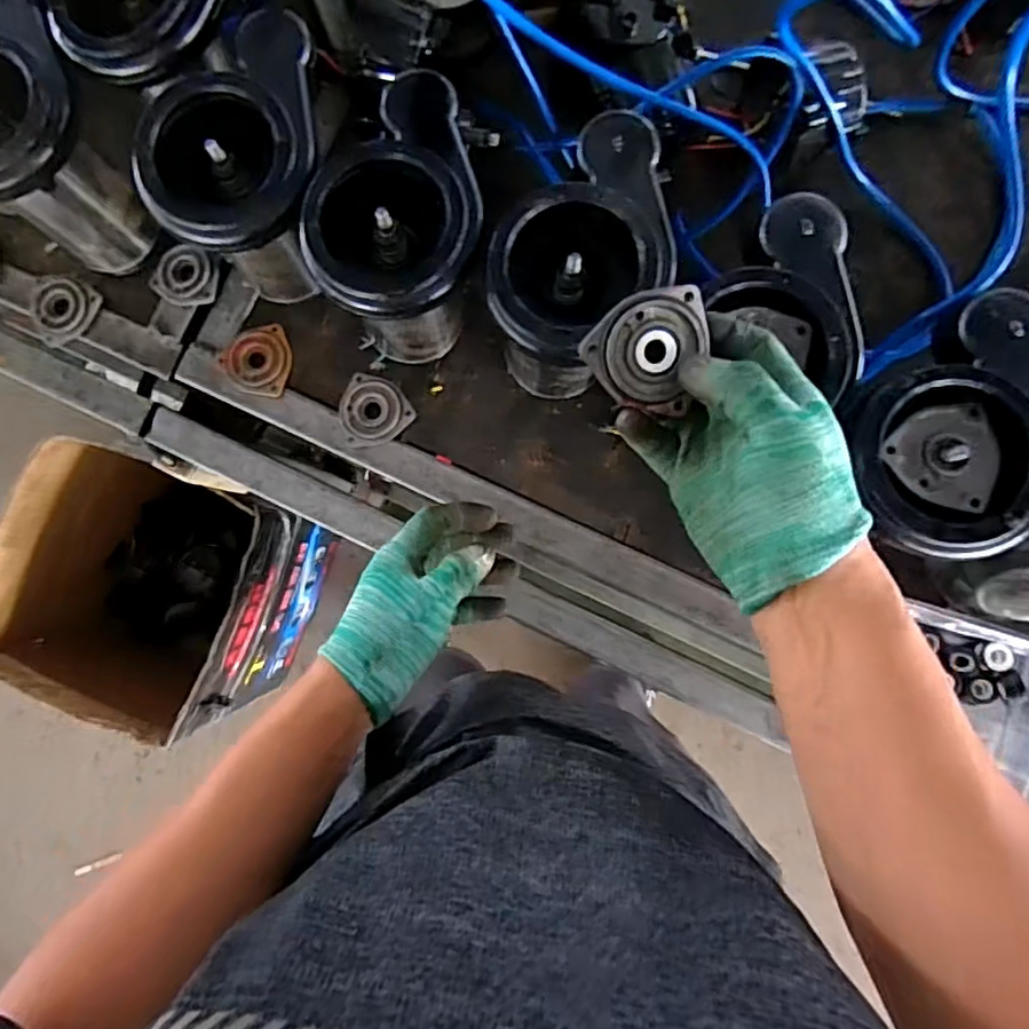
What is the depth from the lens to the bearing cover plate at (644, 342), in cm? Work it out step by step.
Edges: (579, 350), (710, 350)
True span across the line of sight: about 7.0 cm
Span in pixels = 710 - 579 = 131 px
Focal length: about 680 px
Distance = focal length * true span / span in pixels = 680 * 7.0 / 131 = 36.3 cm
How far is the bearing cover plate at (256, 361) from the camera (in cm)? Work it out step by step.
Edges: (219, 359), (293, 359)
True span across the line of sight: about 7.0 cm
Span in pixels = 293 - 219 = 74 px
Distance = focal length * true span / span in pixels = 680 * 7.0 / 74 = 64.3 cm
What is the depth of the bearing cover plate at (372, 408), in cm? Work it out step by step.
Edges: (338, 413), (416, 413)
True span across the line of sight: about 7.2 cm
Span in pixels = 416 - 338 = 78 px
Distance = focal length * true span / span in pixels = 680 * 7.2 / 78 = 62.8 cm
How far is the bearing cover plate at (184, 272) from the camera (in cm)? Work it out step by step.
Edges: (150, 276), (220, 276)
True span across the line of sight: about 6.7 cm
Span in pixels = 220 - 150 = 70 px
Distance = focal length * true span / span in pixels = 680 * 6.7 / 70 = 65.1 cm
